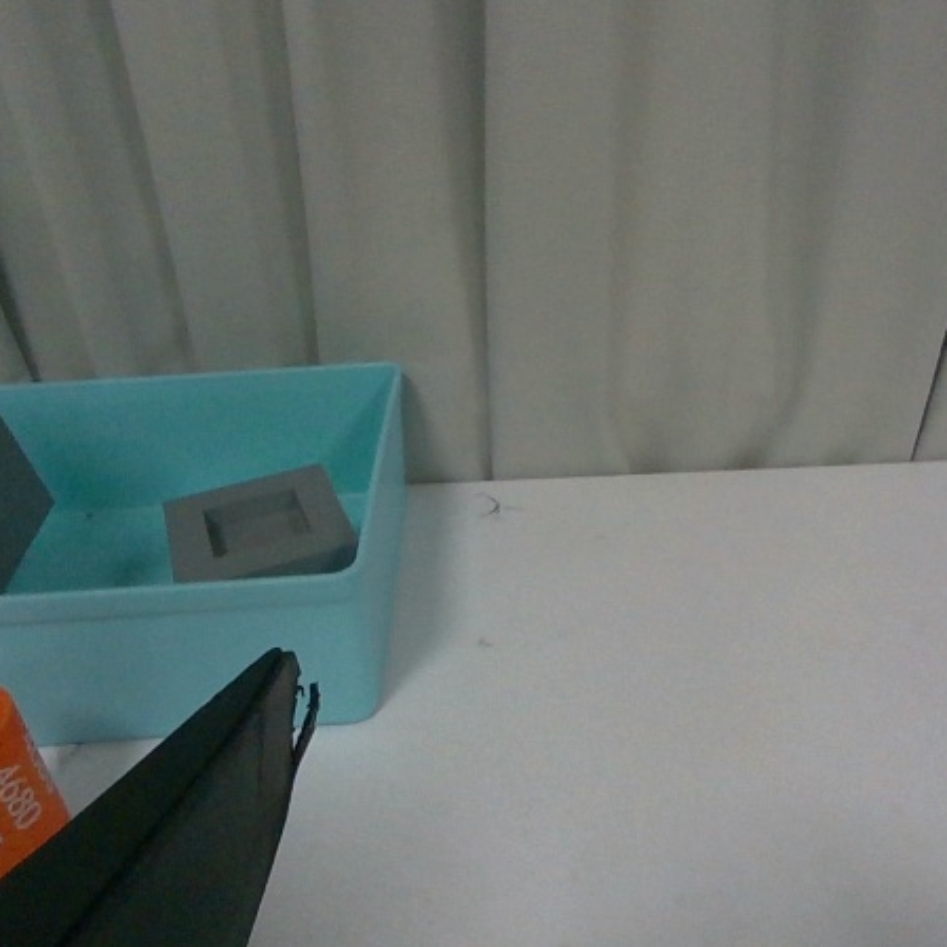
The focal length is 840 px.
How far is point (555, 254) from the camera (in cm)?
52.3
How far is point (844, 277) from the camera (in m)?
0.54
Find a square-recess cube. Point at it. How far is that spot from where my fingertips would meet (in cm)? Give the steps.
Where the fingertips would meet: at (603, 656), depth ~ 10.0 cm
Square-recess cube: at (271, 526), depth ~ 45.8 cm
Ahead = object depth - fingertip depth = 45.8 - 10.0 = 35.8 cm
Right of the fingertips ~ -15.3 cm
Down from the fingertips ~ 0.9 cm
Straight-line distance = sqrt(ahead**2 + right**2 + down**2) = sqrt(35.8**2 + (-15.3)**2 + 0.9**2) = 38.9 cm
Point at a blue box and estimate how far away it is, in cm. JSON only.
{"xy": [106, 648], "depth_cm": 38.4}
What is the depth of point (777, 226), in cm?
54.0
